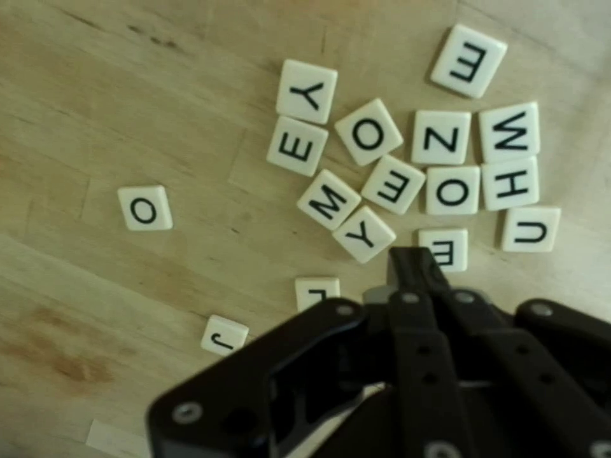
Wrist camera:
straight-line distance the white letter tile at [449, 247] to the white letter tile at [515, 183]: 1.3 inches
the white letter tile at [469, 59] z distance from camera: 6.0 inches
